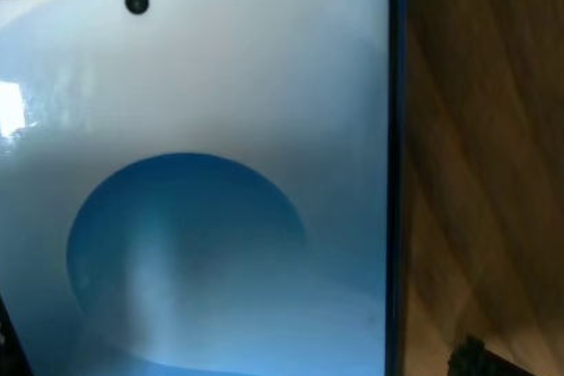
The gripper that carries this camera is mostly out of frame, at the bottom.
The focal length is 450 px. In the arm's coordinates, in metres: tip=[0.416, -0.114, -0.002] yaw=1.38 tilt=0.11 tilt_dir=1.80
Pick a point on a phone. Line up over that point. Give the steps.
Phone: at (153, 101)
Where the gripper would land: (230, 372)
Offset right in the image ≈ -0.013 m
Offset up in the image ≈ 0.057 m
Image right, in the arm's axes = (cos(yaw), sin(yaw)) = (cos(1.38), sin(1.38)) = (0.190, 0.982)
Image up, in the arm's axes = (-sin(yaw), cos(yaw)) = (-0.982, 0.190)
Move = offset right × image right + offset up × image up = -0.013 × (0.190, 0.982) + 0.057 × (-0.982, 0.190) = (-0.058, -0.002) m
Target = tip + move = (0.416, -0.114) + (-0.058, -0.002) = (0.358, -0.116) m
Distance to move = √((-0.058)² + (-0.002)²) = 0.058 m
Lined up before the move (within 0.02 m)? 0.058 ≥ 0.02, so no
